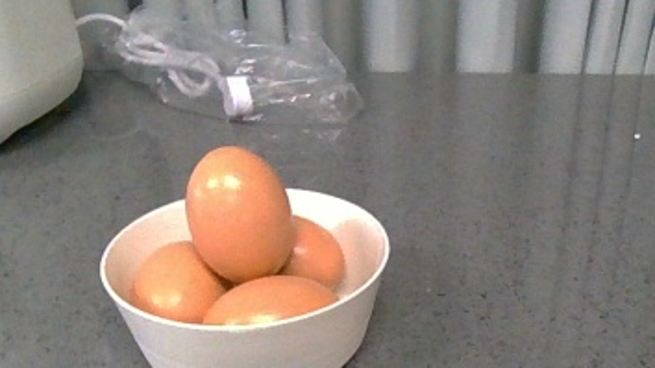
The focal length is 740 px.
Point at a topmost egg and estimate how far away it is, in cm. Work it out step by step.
Position in the image: (237, 204)
Opposite edges: (223, 146), (254, 278)
Span in pixels = √((254 - 223)² + (278 - 146)²) = 136 px
Actual span ≈ 5.5 cm
Distance = focal length × actual span / span in pixels = 740 × 5.5 / 136 = 29.9 cm
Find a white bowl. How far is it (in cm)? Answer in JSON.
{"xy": [280, 357], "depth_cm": 27.7}
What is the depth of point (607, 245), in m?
0.42
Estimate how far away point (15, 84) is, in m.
0.50
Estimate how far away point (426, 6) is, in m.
0.72
